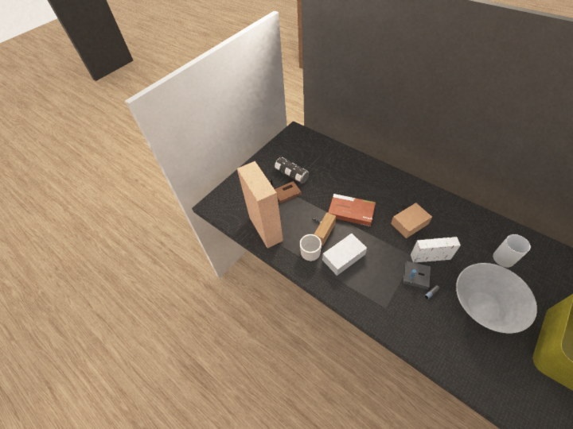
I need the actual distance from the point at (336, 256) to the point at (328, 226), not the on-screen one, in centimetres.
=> 11.3 centimeters
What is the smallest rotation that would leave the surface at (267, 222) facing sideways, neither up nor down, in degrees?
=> 0 deg
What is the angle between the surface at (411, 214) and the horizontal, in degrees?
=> 0 deg
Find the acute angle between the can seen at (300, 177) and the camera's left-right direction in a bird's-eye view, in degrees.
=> 39 deg
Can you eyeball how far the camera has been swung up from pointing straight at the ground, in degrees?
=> 36 deg
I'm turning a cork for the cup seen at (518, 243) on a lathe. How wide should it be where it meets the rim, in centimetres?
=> 6.1 centimeters
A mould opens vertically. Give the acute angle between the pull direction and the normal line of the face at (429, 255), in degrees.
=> 90 deg
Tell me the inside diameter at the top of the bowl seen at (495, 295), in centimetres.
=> 19.2 centimeters
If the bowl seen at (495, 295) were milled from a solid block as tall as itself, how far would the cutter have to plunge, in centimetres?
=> 7.3 centimeters
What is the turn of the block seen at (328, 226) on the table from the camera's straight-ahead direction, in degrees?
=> 34 deg
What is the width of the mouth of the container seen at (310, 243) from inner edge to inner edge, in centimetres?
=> 6.1 centimeters
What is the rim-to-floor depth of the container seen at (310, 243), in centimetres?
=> 5.2 centimeters
